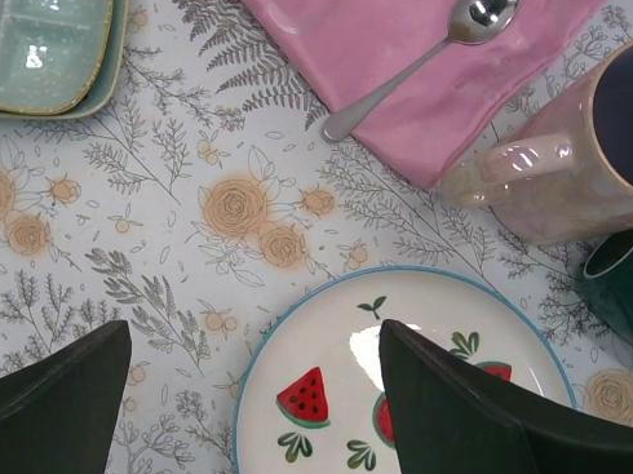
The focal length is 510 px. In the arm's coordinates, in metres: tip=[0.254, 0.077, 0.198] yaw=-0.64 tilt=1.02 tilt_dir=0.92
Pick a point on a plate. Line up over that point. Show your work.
Plate: at (318, 472)
Going straight down, the gripper lands at: (252, 338)
Gap right in the picture ~ 0.041 m
Gap up in the picture ~ -0.080 m
Picture right, in the arm's axes = (cos(yaw), sin(yaw)) = (cos(-0.64), sin(-0.64)) = (0.802, -0.597)
Picture up, in the arm's axes = (-sin(yaw), cos(yaw)) = (0.597, 0.802)
Move = gap right * picture right + gap up * picture up = 0.041 * (0.802, -0.597) + (-0.080) * (0.597, 0.802) = (-0.015, -0.089) m
Goal = tip + move = (0.254, 0.077) + (-0.015, -0.089) = (0.239, -0.012) m
Distance to move = sqrt((-0.015)**2 + (-0.089)**2) = 0.090 m
Lined up before the move (within 0.02 m)? 0.090 >= 0.02, so no
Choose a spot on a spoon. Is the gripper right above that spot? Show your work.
Spoon: at (482, 13)
Going straight down, the gripper lands at: (252, 338)
Gap right in the picture ~ 0.153 m
Gap up in the picture ~ 0.218 m
Picture right, in the arm's axes = (cos(yaw), sin(yaw)) = (cos(-0.64), sin(-0.64)) = (0.802, -0.597)
Picture up, in the arm's axes = (-sin(yaw), cos(yaw)) = (0.597, 0.802)
Move = gap right * picture right + gap up * picture up = 0.153 * (0.802, -0.597) + 0.218 * (0.597, 0.802) = (0.253, 0.083) m
Goal = tip + move = (0.254, 0.077) + (0.253, 0.083) = (0.507, 0.160) m
Distance to move = sqrt(0.253**2 + 0.083**2) = 0.266 m
Lined up (within 0.02 m)? 0.266 >= 0.02, so no
